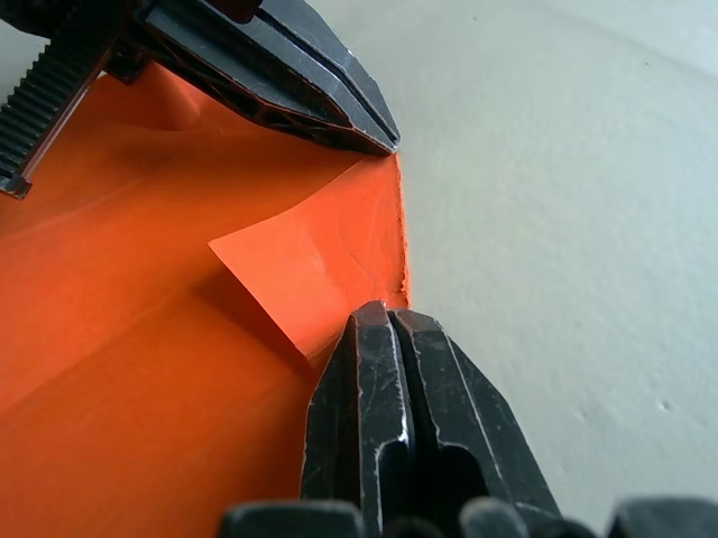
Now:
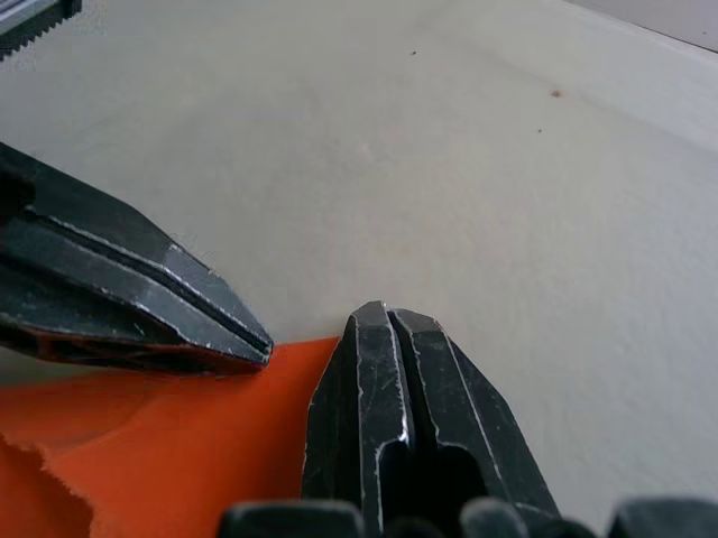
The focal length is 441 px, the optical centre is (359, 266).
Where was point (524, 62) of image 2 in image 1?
out of view
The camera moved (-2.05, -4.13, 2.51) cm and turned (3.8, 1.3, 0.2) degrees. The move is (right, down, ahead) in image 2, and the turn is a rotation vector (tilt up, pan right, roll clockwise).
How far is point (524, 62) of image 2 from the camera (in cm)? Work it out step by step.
Match in image 1: out of view, so can't triangulate
Depth: about 16.2 cm
